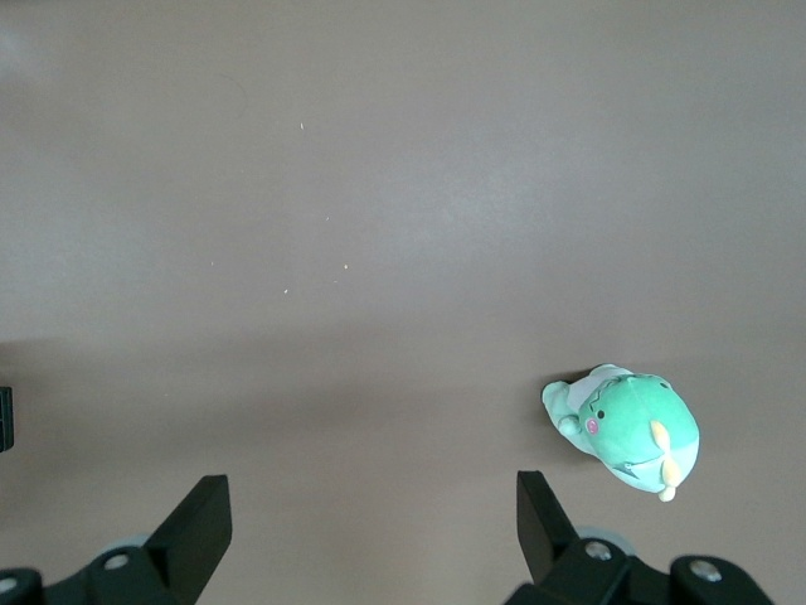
The plush toy at (622, 416) closer than 50 cm to the fingertips? yes
